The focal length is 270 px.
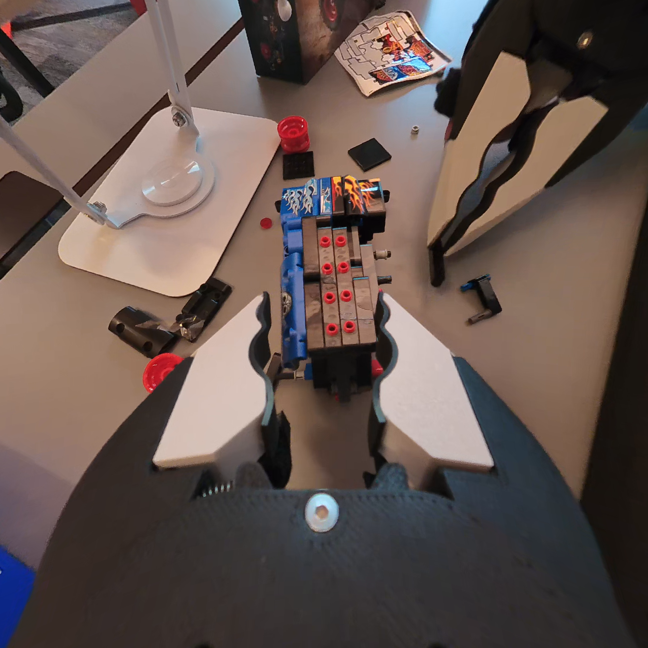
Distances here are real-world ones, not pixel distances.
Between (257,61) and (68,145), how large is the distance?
0.246 m

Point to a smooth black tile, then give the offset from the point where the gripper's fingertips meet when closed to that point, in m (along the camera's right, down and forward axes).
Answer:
(369,153), offset (0.046, -0.158, 0.125)

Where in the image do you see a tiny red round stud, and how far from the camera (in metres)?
(266, 222), 0.256 metres

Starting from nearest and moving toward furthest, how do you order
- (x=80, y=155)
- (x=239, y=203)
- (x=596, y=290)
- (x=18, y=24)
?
(x=596, y=290)
(x=239, y=203)
(x=80, y=155)
(x=18, y=24)

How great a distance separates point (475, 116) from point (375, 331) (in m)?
0.136

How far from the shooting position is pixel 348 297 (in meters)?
0.129

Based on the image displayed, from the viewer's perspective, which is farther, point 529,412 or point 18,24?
point 18,24

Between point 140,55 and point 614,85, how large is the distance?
0.530m

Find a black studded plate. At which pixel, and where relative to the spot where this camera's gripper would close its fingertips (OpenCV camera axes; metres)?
(298, 165), offset (-0.027, -0.147, 0.126)

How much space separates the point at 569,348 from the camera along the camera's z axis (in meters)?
0.198

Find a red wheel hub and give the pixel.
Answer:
[159,375]

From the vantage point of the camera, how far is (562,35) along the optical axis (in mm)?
130

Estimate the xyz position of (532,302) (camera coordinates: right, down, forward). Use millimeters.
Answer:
(162, -16, 212)

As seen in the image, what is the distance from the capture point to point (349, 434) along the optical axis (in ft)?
0.628

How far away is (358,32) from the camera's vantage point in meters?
0.347

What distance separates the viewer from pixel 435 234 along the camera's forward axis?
187 millimetres

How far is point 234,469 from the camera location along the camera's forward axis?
0.217ft

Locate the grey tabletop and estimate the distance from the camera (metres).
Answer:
(525, 350), 0.200 metres

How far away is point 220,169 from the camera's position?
284 mm

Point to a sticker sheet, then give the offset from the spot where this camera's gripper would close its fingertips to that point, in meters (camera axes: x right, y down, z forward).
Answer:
(393, 59), offset (0.082, -0.298, 0.171)

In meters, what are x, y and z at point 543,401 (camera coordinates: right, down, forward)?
(0.152, 0.053, 0.188)

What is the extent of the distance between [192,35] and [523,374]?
58.0cm

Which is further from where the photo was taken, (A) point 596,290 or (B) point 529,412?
(A) point 596,290
